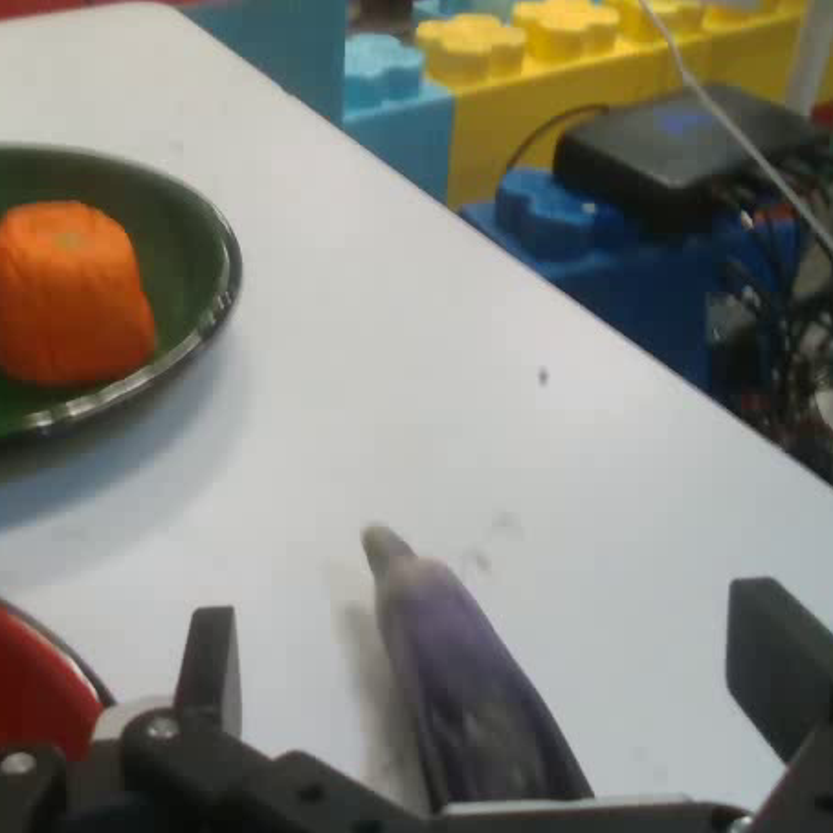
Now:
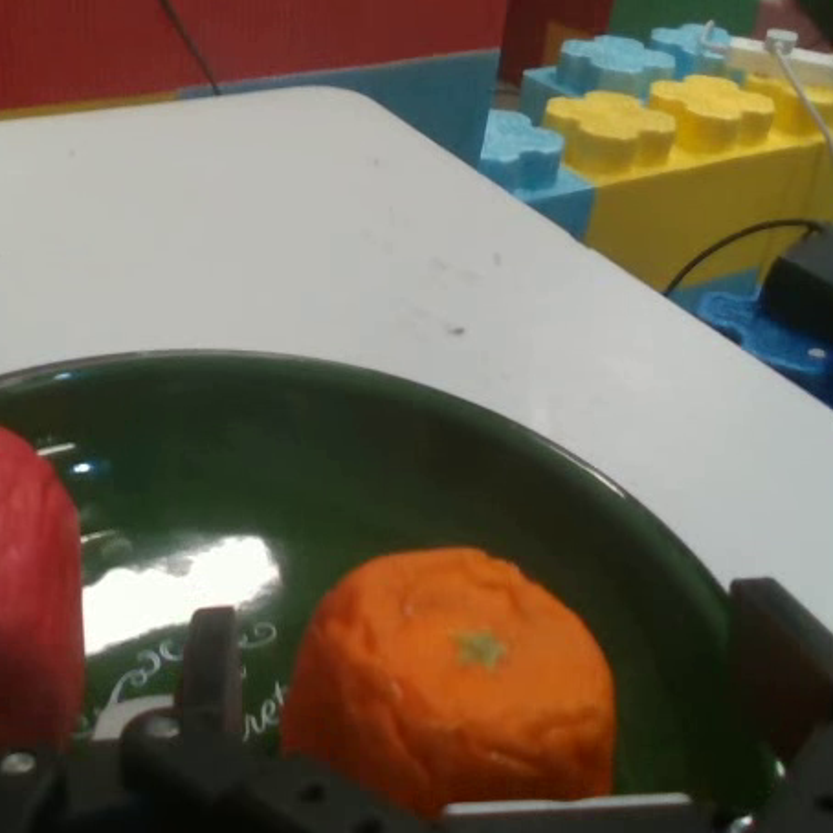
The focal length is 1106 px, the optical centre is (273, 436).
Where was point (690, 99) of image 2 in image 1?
[546, 16]
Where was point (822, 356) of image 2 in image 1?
[593, 211]
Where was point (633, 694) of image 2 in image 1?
[190, 293]
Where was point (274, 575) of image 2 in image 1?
hidden
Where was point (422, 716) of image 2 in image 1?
[27, 262]
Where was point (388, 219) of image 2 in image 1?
[159, 87]
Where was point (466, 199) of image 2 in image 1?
[220, 72]
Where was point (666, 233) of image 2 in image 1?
[528, 134]
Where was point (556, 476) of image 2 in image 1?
[172, 195]
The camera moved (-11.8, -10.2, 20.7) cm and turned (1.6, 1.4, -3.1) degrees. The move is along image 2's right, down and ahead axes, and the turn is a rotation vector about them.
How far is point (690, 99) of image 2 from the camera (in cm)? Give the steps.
In image 1: (546, 16)
Lens distortion: small
With the camera's turn undone = (546, 16) rotated by (-1.6, -1.4, 3.1) degrees = (536, 68)
Shift in x = 536 - 690 = -154 px
Pixels from centre = 536 - 273 = 263 px
Depth = (focal length * move right - pixels from centre * move ahead) / shift = (1106 * (-11.8) - 263 * 20.7) / (-154) = (-13050.8 - 5444.1) / (-154) = -18494.9 / (-154) = 120.1 cm
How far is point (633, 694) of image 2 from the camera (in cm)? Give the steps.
In image 1: (190, 293)
Lens distortion: small
With the camera's turn undone = (190, 293) rotated by (-1.6, -1.4, 3.1) degrees = (170, 319)
Shift in x = 170 - 633 = -463 px
Pixels from centre = 170 - 273 = -103 px
Depth = (focal length * move right - pixels from centre * move ahead) / shift = (1106 * (-11.8) - (-103) * 20.7) / (-463) = (-13050.8 - (-2132.1)) / (-463) = -10918.7 / (-463) = 23.6 cm
